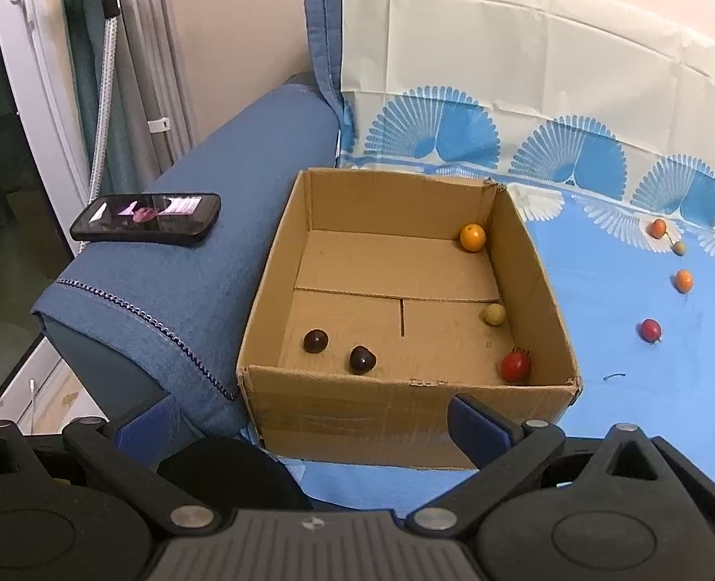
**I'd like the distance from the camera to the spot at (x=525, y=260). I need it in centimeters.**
44 cm

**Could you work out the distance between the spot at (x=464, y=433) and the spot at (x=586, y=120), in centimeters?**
79 cm

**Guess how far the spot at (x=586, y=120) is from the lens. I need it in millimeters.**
674 mm

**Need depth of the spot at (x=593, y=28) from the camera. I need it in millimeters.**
579 mm

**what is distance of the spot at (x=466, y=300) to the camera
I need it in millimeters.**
502 mm

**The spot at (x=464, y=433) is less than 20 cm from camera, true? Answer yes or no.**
Yes

